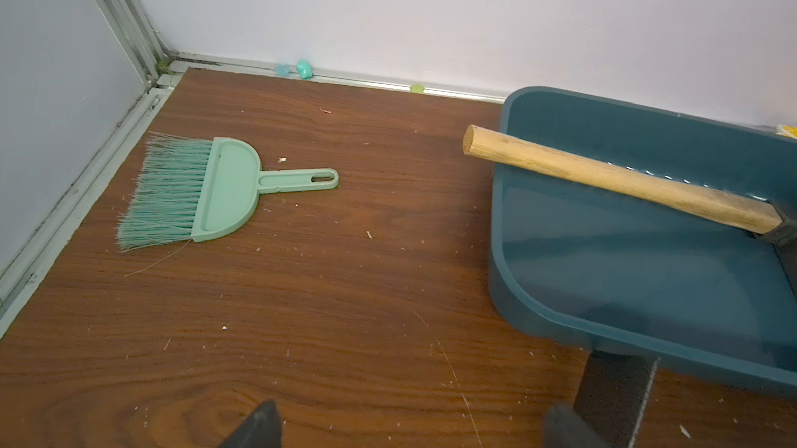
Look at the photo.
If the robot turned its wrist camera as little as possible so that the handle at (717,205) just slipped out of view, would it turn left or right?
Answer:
left
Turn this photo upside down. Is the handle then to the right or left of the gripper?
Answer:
left
